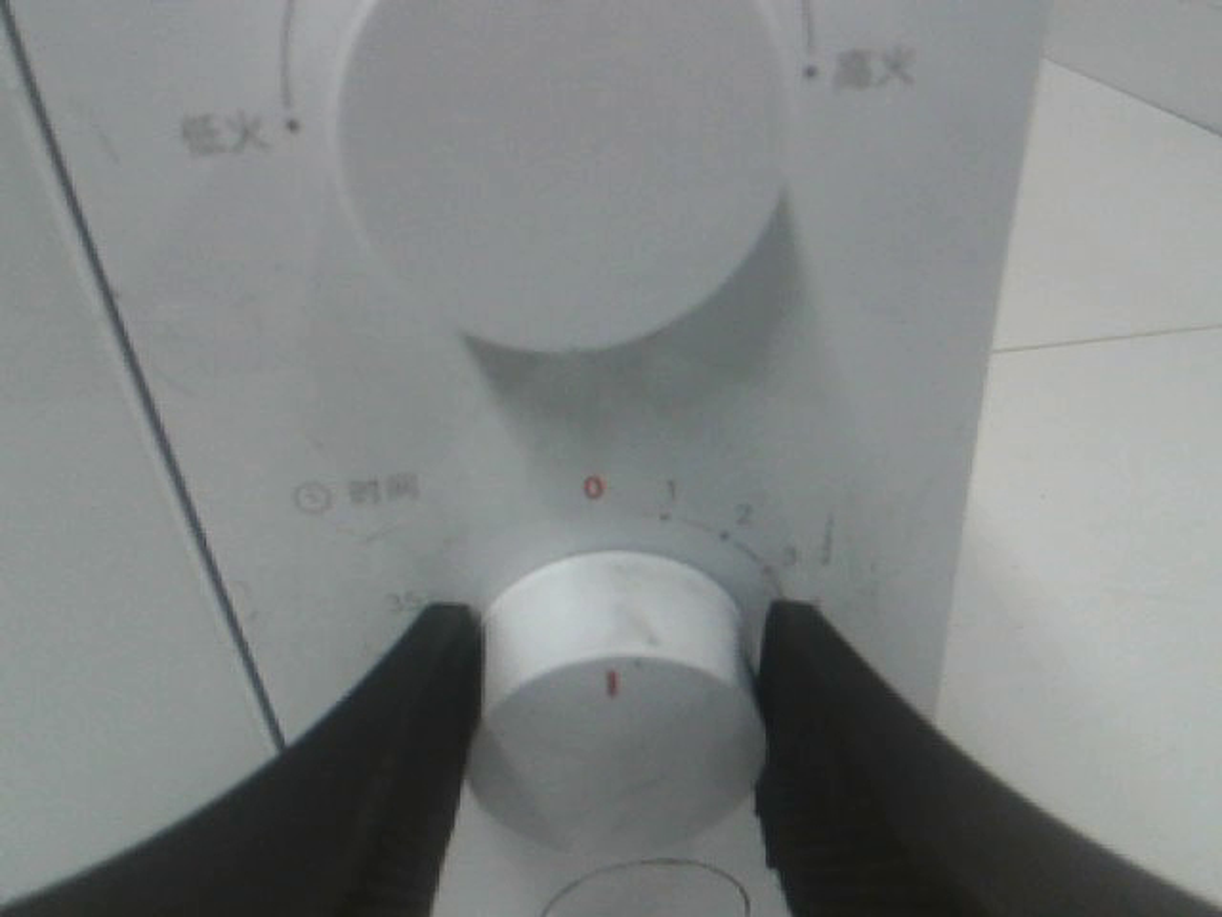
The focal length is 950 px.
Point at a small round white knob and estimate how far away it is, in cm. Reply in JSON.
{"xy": [608, 698], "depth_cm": 10.8}
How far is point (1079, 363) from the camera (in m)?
0.395
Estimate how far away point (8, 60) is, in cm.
8.4
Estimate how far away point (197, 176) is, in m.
0.090
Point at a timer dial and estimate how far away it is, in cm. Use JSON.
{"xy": [608, 627], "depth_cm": 10.8}
